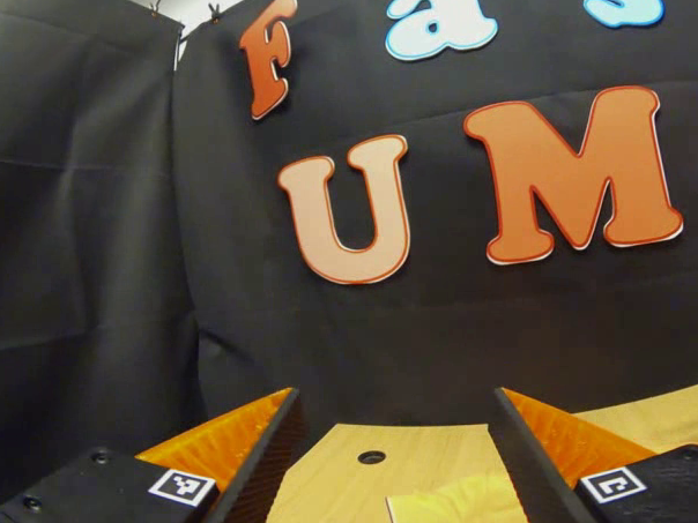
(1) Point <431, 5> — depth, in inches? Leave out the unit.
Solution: 24.0
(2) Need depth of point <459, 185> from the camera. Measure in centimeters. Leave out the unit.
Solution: 66.3
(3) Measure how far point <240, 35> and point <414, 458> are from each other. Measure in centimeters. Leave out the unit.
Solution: 123.7
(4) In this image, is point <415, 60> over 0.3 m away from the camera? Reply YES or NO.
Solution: YES
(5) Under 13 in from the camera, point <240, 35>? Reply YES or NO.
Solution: NO
